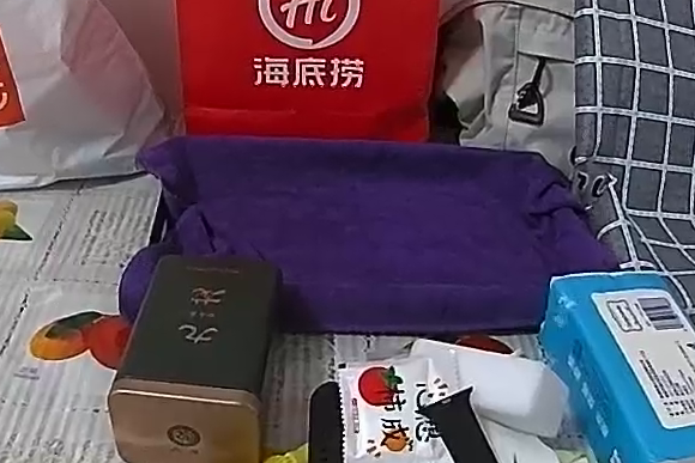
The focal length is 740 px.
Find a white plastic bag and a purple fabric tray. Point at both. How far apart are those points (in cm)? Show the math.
White plastic bag: pixel (1, 68), depth ≈ 53.4 cm
Purple fabric tray: pixel (381, 236), depth ≈ 58.0 cm
Gap across the image ≈ 32.5 cm
Depth gap = 58.0 - 53.4 = 4.6 cm
Straight-line distance = √(gap across the image² + depth gap²) = √(32.5² + 4.6²) = 32.8 cm
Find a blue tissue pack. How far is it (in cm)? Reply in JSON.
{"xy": [668, 431], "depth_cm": 34.7}
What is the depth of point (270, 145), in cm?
63.6
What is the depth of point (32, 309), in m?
0.51
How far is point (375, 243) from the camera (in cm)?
57.3
